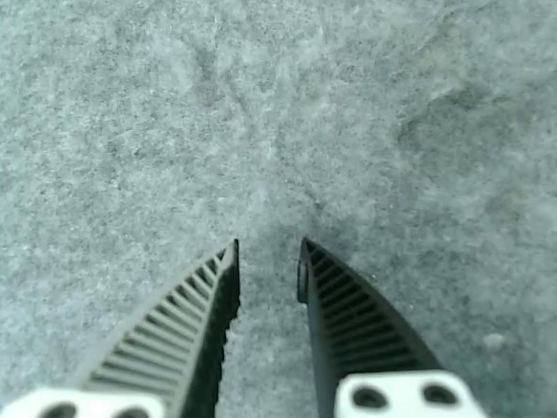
Q: What's the distance to point 282,17 from the camera position?
A: 16.1 centimeters or so.
Q: Give me the range from the camera to point 101,265.
A: Around 14.8 centimeters.
Q: From the camera, how far is point 363,82?
A: It's roughly 15.3 centimeters from the lens.
Q: Tell me the distance from the camera to point 12,383.
A: 14.3 centimeters or so.
Q: Let me know the depth of point 106,147.
A: That's 15.6 centimeters.
